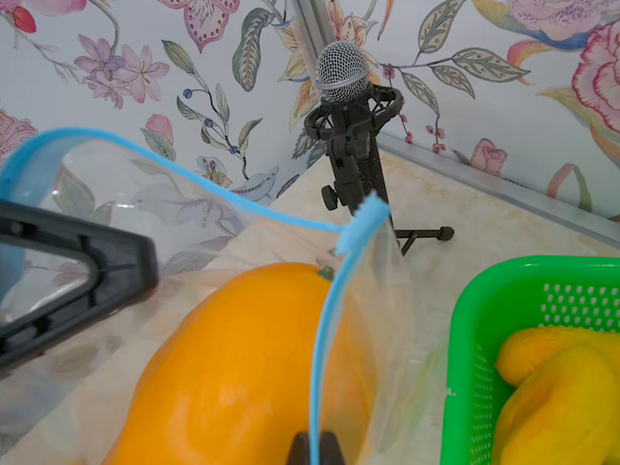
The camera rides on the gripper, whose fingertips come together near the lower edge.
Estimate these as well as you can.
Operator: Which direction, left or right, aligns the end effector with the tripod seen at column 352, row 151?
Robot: right
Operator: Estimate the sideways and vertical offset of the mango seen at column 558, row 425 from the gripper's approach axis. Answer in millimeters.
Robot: right: 153 mm; down: 108 mm
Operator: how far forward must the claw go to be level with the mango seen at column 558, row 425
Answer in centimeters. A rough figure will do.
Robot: 10 cm
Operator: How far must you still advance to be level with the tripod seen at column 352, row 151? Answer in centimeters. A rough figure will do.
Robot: 23 cm
